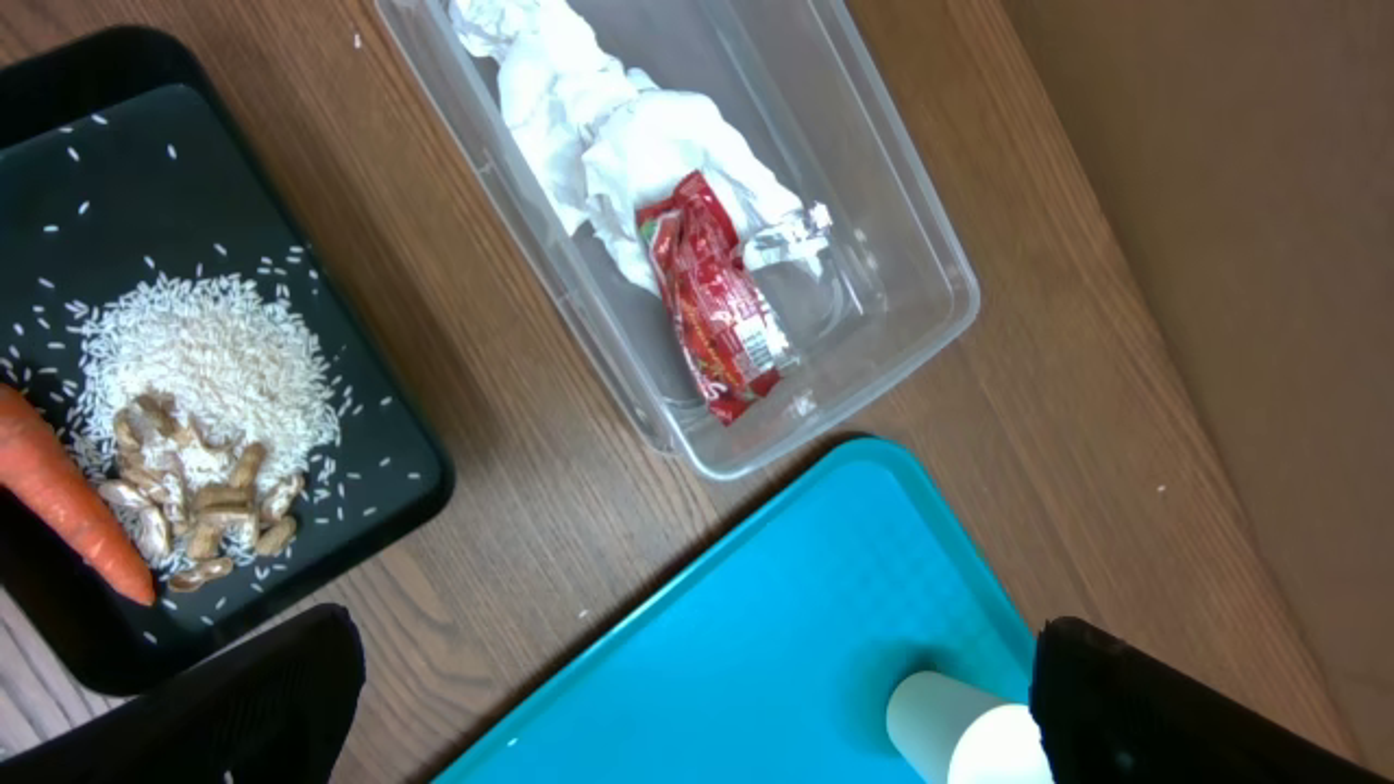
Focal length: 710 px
Tell me whether the red wrapper needs to go down or up in the image to reach the black tray seen at column 181, row 205.
up
Is the red wrapper narrow enough to grasp if the fingers open to 2 cm?
Nope.
In the camera view, which way is the black tray seen at column 181, row 205 from the red wrapper: left or right?
left
